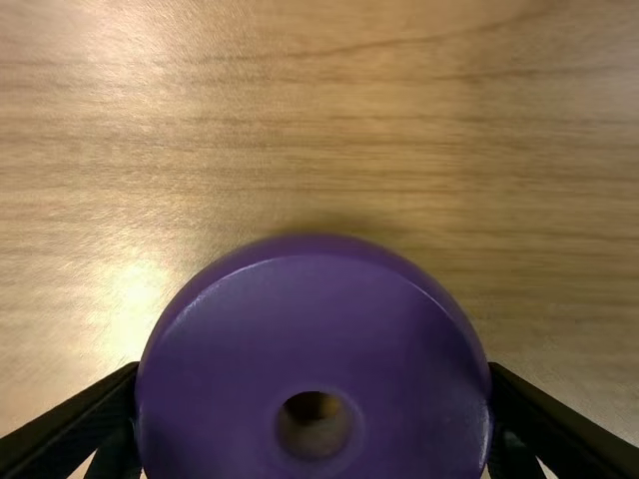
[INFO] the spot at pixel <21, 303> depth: 98 millimeters
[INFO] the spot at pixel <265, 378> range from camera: 74 millimeters
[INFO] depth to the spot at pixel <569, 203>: 96 millimeters
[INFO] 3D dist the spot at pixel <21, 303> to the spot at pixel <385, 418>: 94 millimeters
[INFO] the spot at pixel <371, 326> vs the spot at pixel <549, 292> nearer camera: the spot at pixel <371, 326>
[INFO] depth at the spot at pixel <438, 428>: 75 millimeters
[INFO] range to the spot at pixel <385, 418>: 75 millimeters
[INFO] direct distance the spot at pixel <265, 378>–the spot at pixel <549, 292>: 75 millimeters
